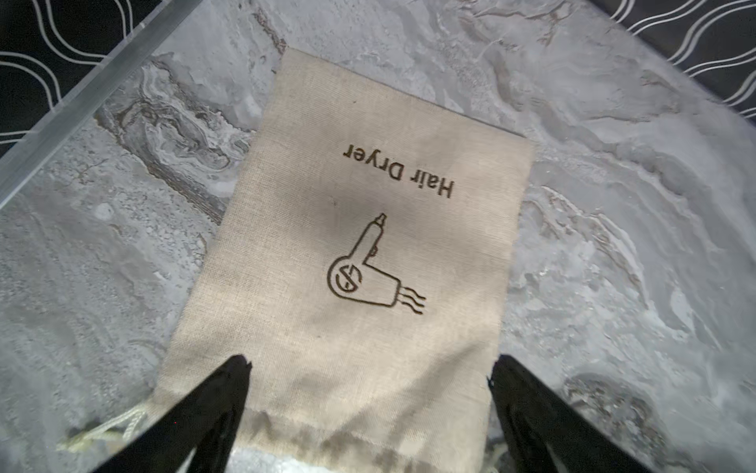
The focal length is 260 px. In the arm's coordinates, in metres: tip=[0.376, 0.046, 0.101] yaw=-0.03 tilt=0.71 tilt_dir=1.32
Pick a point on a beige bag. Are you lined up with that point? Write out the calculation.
Beige bag: pixel (350, 286)
Where the gripper would land if it went straight down: (348, 332)
Offset right in the picture ≈ 0.001 m
Offset up in the picture ≈ 0.029 m
Picture right, in the arm's axes = (cos(yaw), sin(yaw)) = (cos(-0.03), sin(-0.03)) = (1.000, -0.030)
Picture up, in the arm's axes = (-sin(yaw), cos(yaw)) = (0.030, 1.000)
Move = offset right × picture right + offset up × picture up = 0.001 × (1.000, -0.030) + 0.029 × (0.030, 1.000) = (0.002, 0.029) m
Goal = tip + move = (0.376, 0.046) + (0.002, 0.029) = (0.378, 0.075) m
Length of the move = √(0.002² + 0.029²) = 0.029 m
Lined up (within 0.02 m)? 0.029 ≥ 0.02, so no
